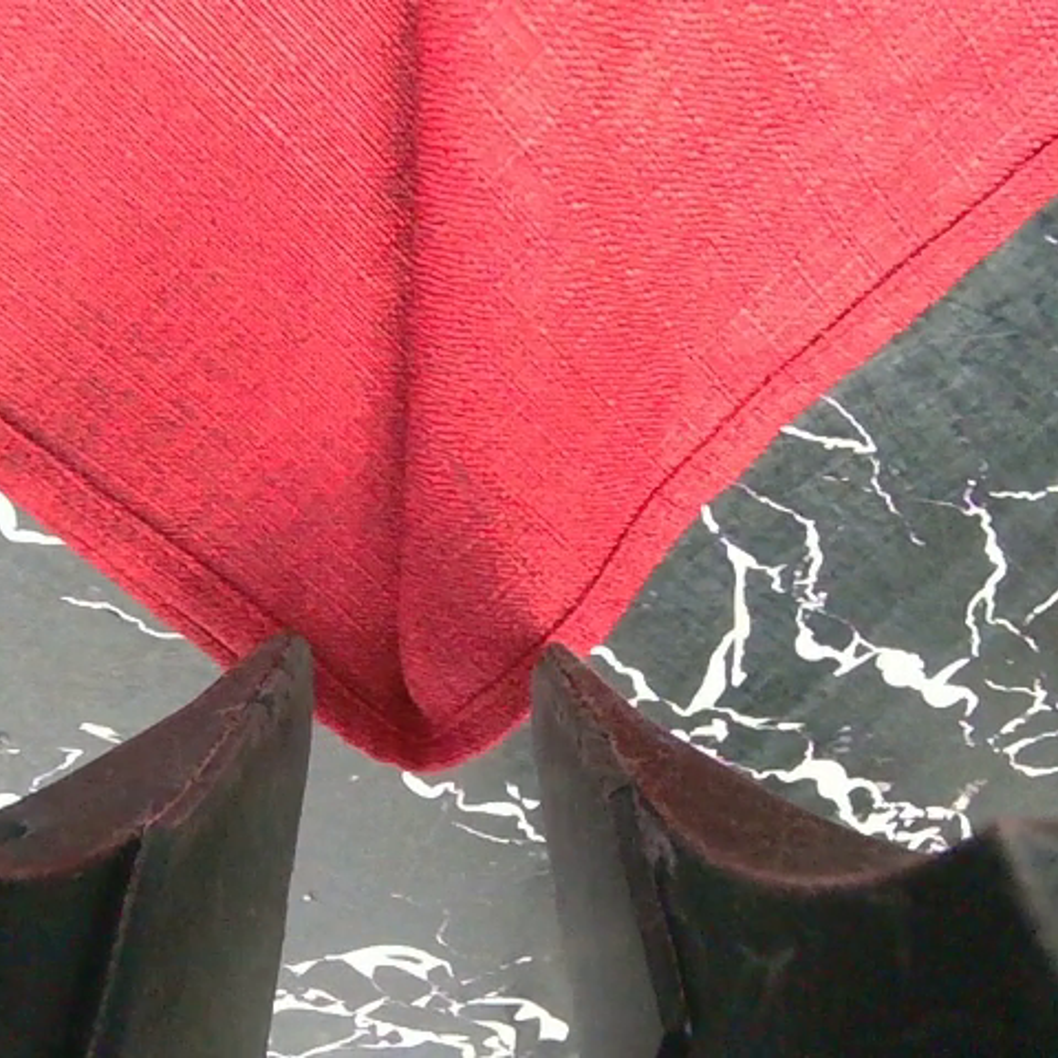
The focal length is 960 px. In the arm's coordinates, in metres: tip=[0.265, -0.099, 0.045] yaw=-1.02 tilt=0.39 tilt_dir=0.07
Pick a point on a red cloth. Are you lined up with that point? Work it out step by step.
Red cloth: pixel (362, 287)
Where the gripper would land: (400, 596)
Offset right in the picture ≈ -0.004 m
Offset up in the picture ≈ 0.051 m
Picture right, in the arm's axes = (cos(yaw), sin(yaw)) = (cos(-1.02), sin(-1.02)) = (0.523, -0.852)
Picture up, in the arm's axes = (-sin(yaw), cos(yaw)) = (0.852, 0.523)
Move = offset right * picture right + offset up * picture up = -0.004 * (0.523, -0.852) + 0.051 * (0.852, 0.523) = (0.041, 0.030) m
Goal = tip + move = (0.265, -0.099) + (0.041, 0.030) = (0.306, -0.069) m
Length of the move = sqrt(0.041^2 + 0.030^2) = 0.051 m
Lined up (within 0.02 m)? 0.051 >= 0.02, so no
